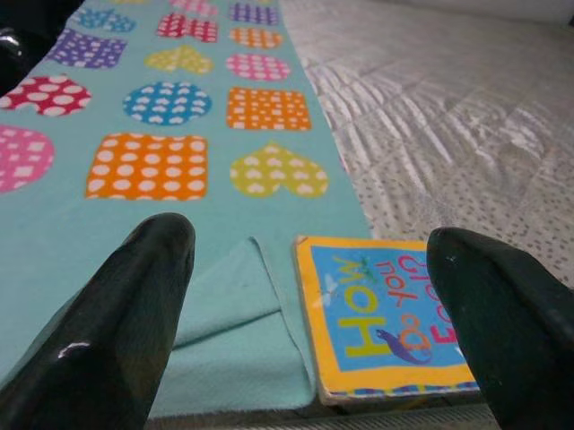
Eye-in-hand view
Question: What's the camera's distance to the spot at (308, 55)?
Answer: around 79.3 centimetres

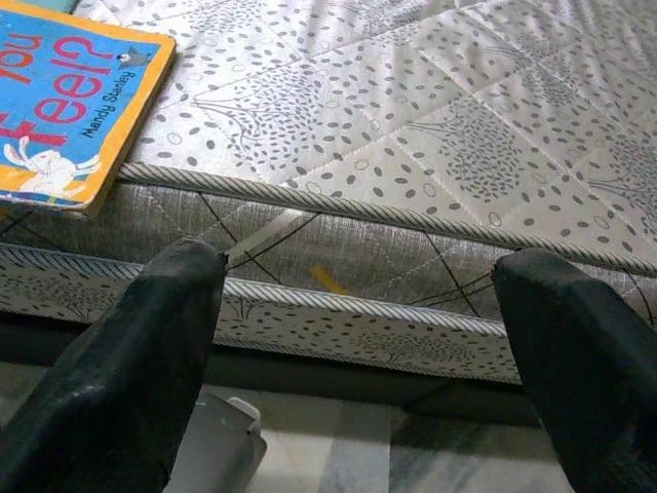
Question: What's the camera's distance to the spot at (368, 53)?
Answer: around 35.3 centimetres

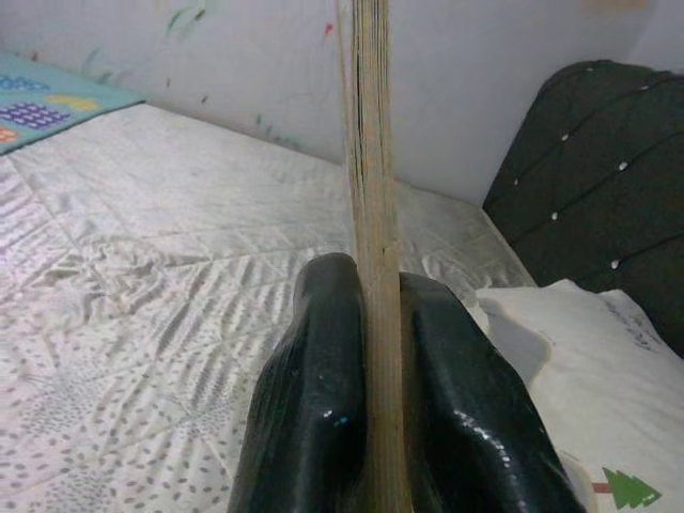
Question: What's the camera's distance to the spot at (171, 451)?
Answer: around 44.9 centimetres

